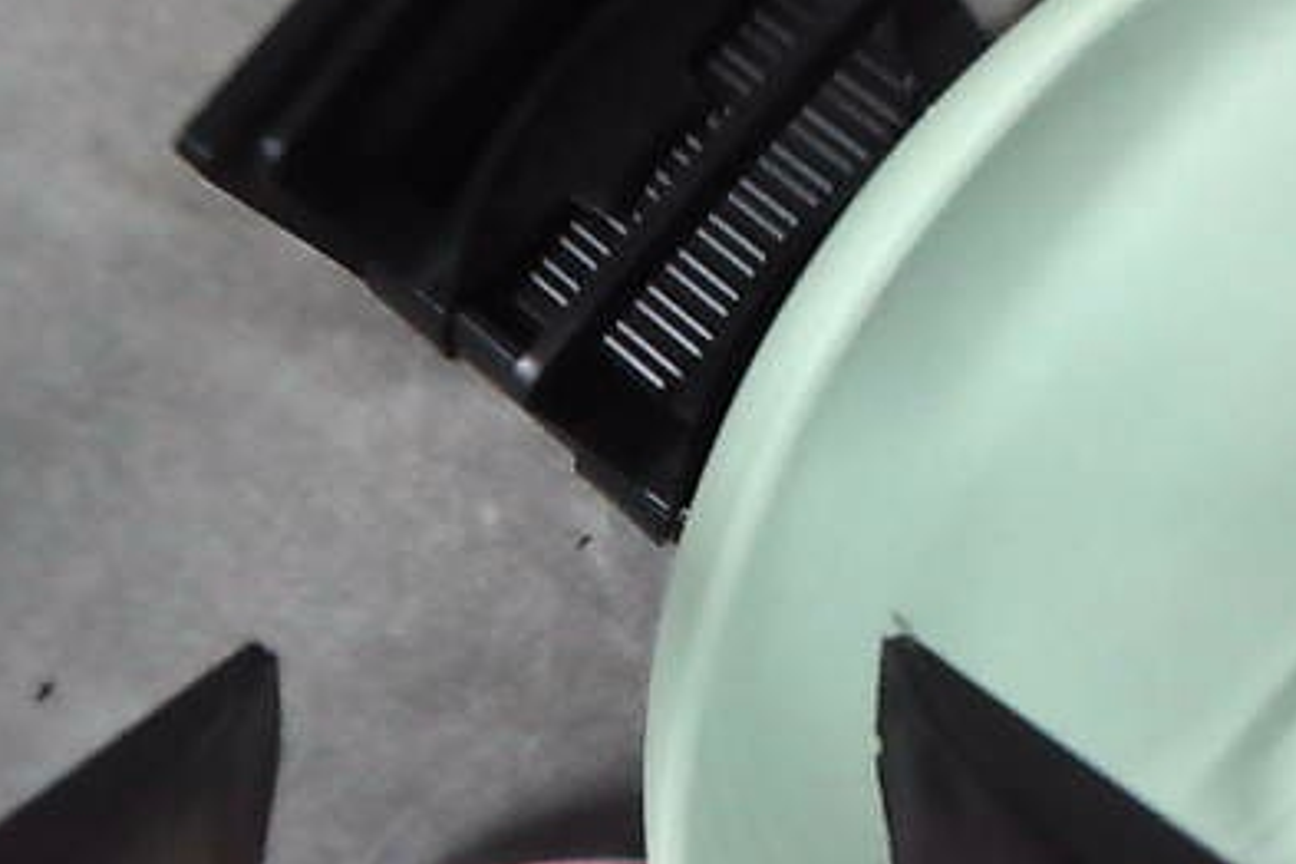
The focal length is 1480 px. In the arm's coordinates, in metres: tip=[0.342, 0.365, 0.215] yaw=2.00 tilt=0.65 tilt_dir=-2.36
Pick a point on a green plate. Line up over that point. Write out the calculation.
Green plate: pixel (1136, 443)
Where the gripper would land: (652, 692)
Gap right in the image ≈ 0.057 m
Gap up in the image ≈ 0.035 m
Image right, in the arm's axes = (cos(yaw), sin(yaw)) = (cos(2.00), sin(2.00)) = (-0.416, 0.909)
Image up, in the arm's axes = (-sin(yaw), cos(yaw)) = (-0.909, -0.416)
Move = gap right × image right + gap up × image up = 0.057 × (-0.416, 0.909) + 0.035 × (-0.909, -0.416) = (-0.056, 0.037) m
Target = tip + move = (0.342, 0.365) + (-0.056, 0.037) = (0.286, 0.402) m
Distance to move = √((-0.056)² + 0.037²) = 0.067 m
Lined up already (within 0.02 m)? 0.067 ≥ 0.02, so no
